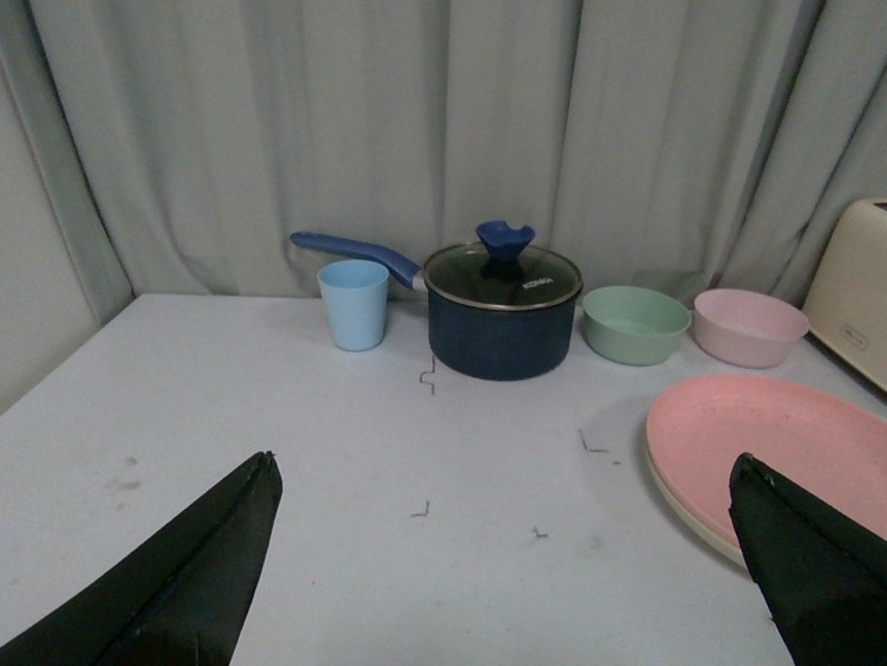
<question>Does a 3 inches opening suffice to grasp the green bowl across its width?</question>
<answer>nope</answer>
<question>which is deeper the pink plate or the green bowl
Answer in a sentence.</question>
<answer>Comparing the pink plate with the green bowl, the object at greater depth is the green bowl.</answer>
